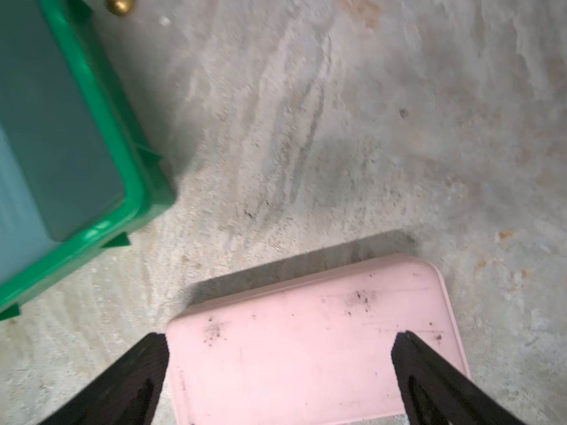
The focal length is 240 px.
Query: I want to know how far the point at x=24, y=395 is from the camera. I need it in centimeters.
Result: 21.4 cm
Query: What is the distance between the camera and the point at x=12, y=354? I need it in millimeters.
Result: 216 mm
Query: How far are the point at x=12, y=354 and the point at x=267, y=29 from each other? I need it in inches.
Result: 14.4 in
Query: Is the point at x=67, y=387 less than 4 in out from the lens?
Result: nope
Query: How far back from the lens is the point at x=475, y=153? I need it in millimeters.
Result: 183 mm
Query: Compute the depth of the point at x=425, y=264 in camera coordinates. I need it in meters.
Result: 0.159 m
